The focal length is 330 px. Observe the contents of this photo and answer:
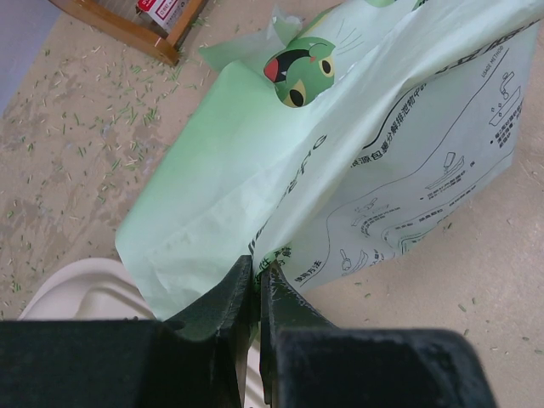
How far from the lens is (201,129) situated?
158 millimetres

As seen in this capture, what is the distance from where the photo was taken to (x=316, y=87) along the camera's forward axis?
0.20 meters

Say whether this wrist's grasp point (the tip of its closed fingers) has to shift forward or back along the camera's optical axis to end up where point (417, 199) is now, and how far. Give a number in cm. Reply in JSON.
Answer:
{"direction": "forward", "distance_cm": 3.5}

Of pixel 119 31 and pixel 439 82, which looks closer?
pixel 439 82

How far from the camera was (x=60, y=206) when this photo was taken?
35.3 cm

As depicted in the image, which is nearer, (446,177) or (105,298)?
(446,177)

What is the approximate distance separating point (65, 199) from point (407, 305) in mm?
355

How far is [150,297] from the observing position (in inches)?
6.09

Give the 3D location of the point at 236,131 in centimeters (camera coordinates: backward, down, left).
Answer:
(-15.6, -3.6, 1.9)

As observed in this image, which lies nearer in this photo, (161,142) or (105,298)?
(105,298)

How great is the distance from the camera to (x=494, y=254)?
0.838ft

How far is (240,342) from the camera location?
0.282 feet

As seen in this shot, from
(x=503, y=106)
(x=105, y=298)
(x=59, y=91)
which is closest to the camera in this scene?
(x=503, y=106)

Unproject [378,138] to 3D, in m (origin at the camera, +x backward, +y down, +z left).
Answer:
(-0.137, -0.029, -0.042)

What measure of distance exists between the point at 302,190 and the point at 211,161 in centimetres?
5.3

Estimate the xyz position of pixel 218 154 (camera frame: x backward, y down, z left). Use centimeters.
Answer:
(-15.7, -2.5, 2.7)

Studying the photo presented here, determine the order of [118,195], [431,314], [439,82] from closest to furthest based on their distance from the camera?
1. [439,82]
2. [431,314]
3. [118,195]

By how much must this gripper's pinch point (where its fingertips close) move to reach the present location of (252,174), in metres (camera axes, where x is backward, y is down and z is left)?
(-0.004, -0.040, 0.003)

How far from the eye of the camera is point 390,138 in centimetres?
14.1

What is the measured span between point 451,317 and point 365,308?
6.6 cm

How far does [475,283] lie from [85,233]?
0.37m

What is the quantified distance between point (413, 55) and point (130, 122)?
0.991ft

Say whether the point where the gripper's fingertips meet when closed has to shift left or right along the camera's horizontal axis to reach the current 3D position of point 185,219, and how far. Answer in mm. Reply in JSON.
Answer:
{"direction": "left", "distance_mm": 35}

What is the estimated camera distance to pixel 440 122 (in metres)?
0.15

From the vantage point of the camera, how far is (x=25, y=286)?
35.1 centimetres

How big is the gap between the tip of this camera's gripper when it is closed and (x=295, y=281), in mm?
28

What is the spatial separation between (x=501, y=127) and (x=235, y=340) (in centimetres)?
17.6
